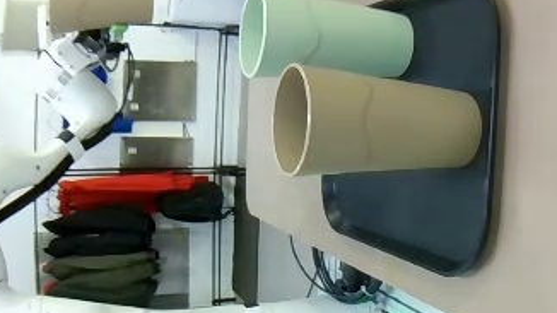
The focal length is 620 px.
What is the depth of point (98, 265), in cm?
376.4
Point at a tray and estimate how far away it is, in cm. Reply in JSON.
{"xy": [424, 216], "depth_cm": 58.9}
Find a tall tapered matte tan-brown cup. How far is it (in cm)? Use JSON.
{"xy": [342, 122], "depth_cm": 43.6}
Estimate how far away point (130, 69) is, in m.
3.972
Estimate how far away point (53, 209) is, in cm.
382.7
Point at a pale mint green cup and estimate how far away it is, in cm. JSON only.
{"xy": [287, 28], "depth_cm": 51.8}
